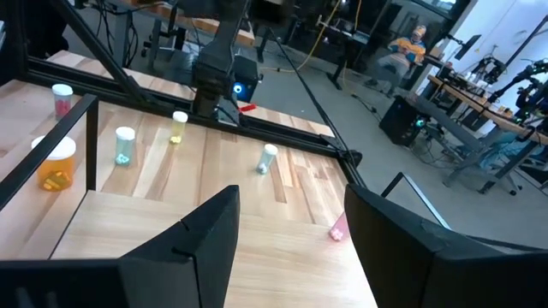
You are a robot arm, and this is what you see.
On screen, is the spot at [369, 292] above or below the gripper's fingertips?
below
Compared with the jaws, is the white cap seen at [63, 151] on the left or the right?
left
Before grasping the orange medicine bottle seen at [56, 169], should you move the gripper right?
no
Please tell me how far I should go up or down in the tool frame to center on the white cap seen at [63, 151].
7 cm down
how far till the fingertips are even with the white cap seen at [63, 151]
about 24 cm
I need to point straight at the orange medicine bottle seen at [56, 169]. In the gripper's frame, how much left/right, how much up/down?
29 cm to the left; 9 cm down
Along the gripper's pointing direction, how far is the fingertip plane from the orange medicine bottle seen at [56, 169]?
about 23 cm
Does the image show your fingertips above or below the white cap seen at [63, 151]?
below
